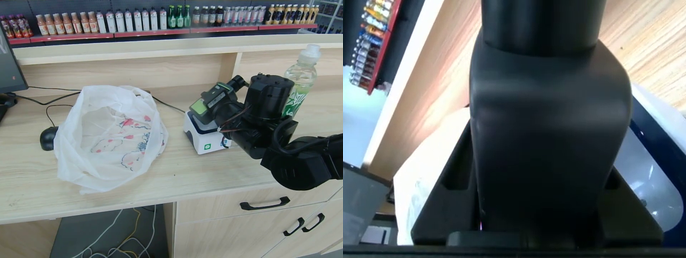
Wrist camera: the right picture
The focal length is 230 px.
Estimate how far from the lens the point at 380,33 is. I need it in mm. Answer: It's roughly 1721 millimeters from the lens.
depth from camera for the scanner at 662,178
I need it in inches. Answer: Estimated at 4.3 inches.
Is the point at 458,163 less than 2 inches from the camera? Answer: No.
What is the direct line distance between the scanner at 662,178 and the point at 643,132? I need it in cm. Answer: Somewhere around 2.4 centimeters.
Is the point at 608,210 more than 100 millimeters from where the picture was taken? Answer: No.
